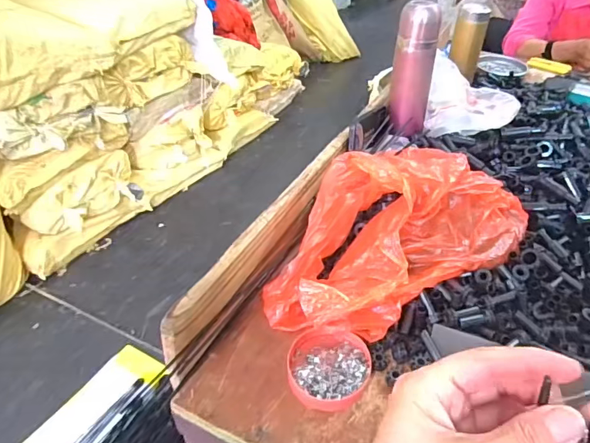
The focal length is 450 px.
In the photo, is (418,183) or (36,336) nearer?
(418,183)

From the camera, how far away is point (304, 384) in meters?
0.447

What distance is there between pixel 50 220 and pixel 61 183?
12.6 cm

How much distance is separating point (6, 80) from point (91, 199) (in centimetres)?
50.7

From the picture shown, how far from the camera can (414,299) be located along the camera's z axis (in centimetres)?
48.8

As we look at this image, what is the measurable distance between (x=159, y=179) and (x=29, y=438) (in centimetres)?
96.6

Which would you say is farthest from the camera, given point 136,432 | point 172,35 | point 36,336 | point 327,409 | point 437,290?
point 172,35

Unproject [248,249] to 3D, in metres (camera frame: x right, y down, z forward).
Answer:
(-0.048, 0.029, 0.490)

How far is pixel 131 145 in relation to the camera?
67.47 inches

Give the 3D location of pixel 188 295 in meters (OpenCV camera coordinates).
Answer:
(-0.096, 0.066, 0.430)

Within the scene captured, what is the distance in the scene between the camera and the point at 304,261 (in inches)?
19.76

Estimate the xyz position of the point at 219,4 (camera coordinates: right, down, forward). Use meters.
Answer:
(-0.360, -1.044, 2.128)

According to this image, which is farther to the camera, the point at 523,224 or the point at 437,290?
the point at 523,224

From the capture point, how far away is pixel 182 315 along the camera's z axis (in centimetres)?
42.0

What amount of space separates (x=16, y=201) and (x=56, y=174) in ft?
0.464

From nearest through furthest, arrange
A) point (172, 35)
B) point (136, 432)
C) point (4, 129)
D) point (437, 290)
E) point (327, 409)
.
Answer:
point (327, 409), point (437, 290), point (136, 432), point (4, 129), point (172, 35)

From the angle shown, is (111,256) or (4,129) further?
(111,256)

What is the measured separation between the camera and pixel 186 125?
73.99 inches

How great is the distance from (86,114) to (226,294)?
1.233 metres

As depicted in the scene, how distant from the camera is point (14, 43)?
1201 millimetres

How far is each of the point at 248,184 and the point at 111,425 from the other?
1144 mm

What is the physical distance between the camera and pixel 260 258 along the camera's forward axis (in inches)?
20.31

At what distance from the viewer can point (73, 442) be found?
1243 mm
